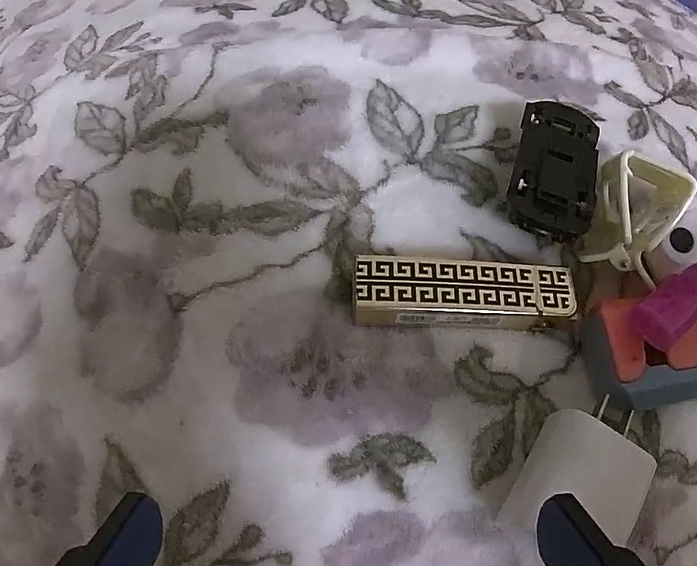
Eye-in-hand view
[INFO] the spot at column 84, row 64 observed depth (m): 0.23
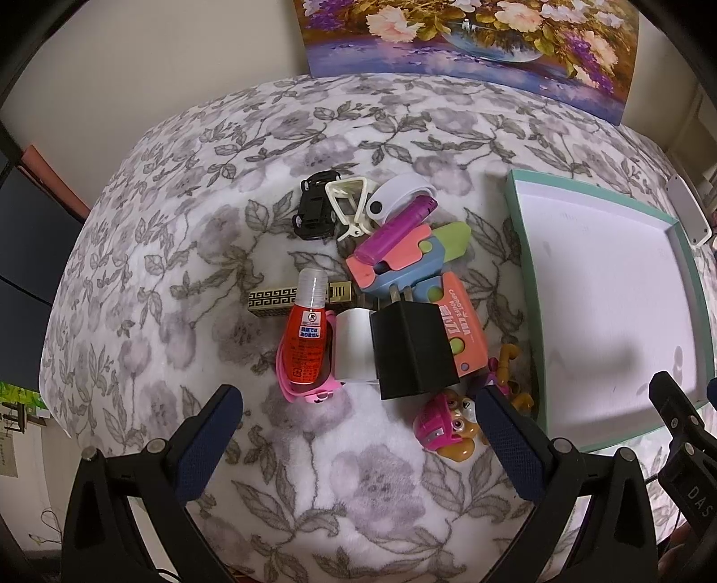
[INFO] the spot at column 435, row 471 observed depth (m): 0.16
